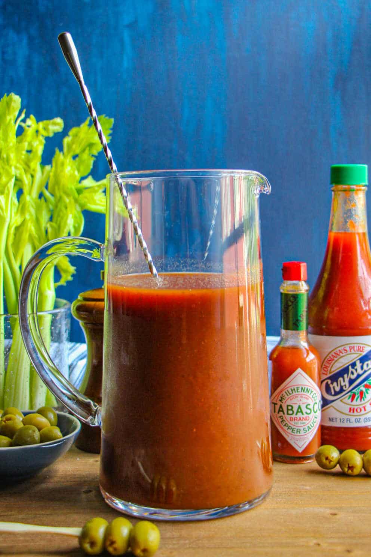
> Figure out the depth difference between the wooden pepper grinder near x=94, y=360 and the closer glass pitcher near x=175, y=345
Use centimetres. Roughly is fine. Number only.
17
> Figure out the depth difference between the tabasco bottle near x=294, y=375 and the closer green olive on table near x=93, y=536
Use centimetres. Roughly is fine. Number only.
16
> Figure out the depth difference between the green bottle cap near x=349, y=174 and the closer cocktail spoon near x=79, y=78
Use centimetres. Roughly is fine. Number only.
15
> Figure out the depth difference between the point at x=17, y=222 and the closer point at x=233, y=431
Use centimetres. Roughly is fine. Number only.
25
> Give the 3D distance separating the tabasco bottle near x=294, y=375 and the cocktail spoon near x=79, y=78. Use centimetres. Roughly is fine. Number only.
30
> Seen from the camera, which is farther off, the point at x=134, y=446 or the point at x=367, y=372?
point at x=367, y=372
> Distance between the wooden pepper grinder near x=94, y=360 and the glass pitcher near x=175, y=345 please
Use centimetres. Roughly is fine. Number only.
19
